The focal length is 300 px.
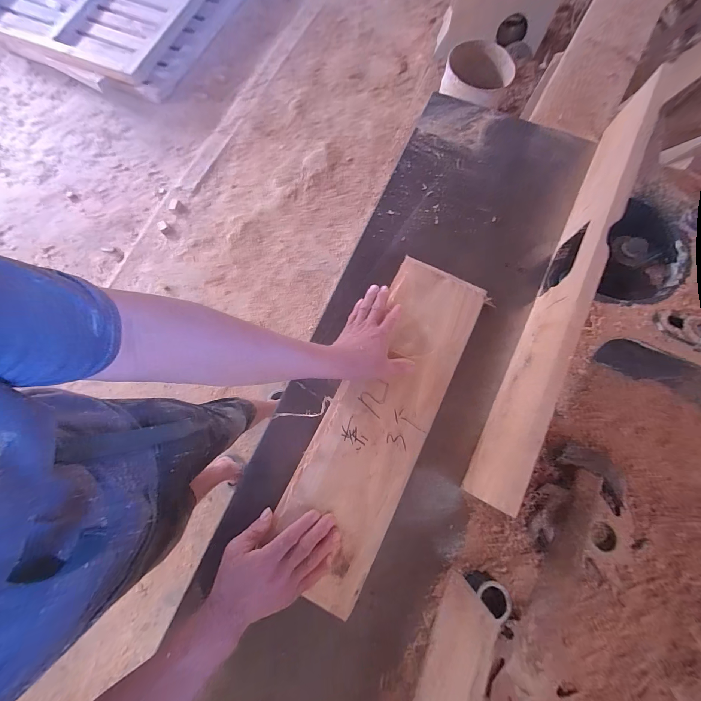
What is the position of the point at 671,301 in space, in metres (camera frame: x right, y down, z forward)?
(0.429, -0.065, 0.399)

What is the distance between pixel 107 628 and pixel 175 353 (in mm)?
1372

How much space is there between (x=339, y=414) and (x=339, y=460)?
0.07m

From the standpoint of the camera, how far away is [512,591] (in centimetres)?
41.2

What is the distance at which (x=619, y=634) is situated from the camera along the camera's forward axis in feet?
1.30

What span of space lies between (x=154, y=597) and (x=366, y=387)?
127.4 cm

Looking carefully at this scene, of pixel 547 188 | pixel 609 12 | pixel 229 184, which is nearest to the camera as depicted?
pixel 547 188

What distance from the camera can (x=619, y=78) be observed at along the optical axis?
0.66 meters

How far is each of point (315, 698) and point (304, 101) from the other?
2359mm

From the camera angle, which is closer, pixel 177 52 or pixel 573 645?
pixel 573 645

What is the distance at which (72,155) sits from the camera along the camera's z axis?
5.526ft

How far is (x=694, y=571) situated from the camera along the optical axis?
412 millimetres

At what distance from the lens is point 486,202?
0.57m

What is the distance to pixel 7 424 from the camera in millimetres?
208

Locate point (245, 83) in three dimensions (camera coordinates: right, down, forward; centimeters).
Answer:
(-66.3, -167.9, 187.8)

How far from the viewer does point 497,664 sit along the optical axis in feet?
1.25

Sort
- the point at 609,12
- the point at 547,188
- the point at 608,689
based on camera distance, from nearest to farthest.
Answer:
1. the point at 608,689
2. the point at 547,188
3. the point at 609,12

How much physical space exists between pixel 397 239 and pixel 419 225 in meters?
0.05

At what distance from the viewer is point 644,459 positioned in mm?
458

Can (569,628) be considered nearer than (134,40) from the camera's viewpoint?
Yes

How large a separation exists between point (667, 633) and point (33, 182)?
285.6cm

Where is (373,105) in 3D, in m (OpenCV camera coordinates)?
(0.133, -1.392, 1.700)
